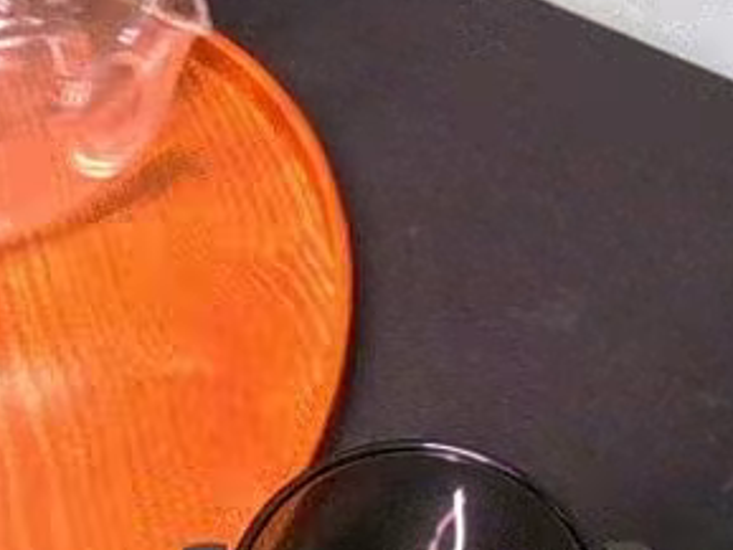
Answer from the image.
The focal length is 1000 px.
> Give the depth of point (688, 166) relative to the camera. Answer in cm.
33.2 cm
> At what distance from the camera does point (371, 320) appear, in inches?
11.2 in
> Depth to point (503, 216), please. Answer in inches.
12.4 in
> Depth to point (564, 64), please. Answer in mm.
371 mm
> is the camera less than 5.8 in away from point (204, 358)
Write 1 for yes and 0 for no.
0
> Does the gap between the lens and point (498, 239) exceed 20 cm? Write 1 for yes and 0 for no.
1
